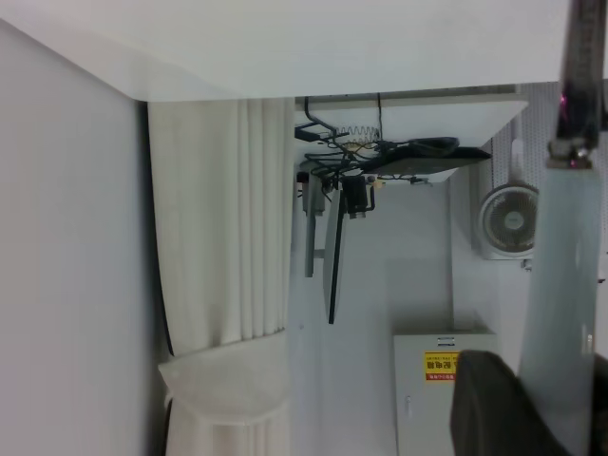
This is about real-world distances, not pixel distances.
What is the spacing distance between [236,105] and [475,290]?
231.3 cm

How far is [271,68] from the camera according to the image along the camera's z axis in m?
0.63

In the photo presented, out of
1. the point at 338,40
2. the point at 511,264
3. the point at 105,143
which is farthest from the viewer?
the point at 511,264

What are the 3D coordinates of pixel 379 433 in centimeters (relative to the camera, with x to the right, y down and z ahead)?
(41.2, 102.7, 297.1)

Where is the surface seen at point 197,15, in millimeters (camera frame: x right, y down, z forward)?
(-86, -183, 490)

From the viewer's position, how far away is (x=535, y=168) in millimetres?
2203

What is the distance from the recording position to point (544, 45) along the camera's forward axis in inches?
22.23

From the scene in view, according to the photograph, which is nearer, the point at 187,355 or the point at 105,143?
the point at 105,143

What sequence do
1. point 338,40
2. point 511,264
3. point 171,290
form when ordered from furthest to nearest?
point 511,264
point 171,290
point 338,40

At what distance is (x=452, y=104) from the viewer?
1116mm

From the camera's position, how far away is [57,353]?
58.0 cm

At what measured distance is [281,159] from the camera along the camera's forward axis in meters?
0.79

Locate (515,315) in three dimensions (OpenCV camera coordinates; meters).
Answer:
(1.035, 0.397, 2.783)

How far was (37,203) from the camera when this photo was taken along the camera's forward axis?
54.9 centimetres

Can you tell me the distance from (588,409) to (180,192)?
2.238 ft

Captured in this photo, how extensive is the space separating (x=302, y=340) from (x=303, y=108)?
6.563ft

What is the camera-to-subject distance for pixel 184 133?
75.1 centimetres

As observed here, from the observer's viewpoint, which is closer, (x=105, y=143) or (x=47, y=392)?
(x=47, y=392)

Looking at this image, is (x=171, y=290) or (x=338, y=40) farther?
(x=171, y=290)

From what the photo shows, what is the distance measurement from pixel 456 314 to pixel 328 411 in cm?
83.1

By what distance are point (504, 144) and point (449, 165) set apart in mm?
689

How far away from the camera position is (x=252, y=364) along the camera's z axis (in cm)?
76.9

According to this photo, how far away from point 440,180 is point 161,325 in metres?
1.80
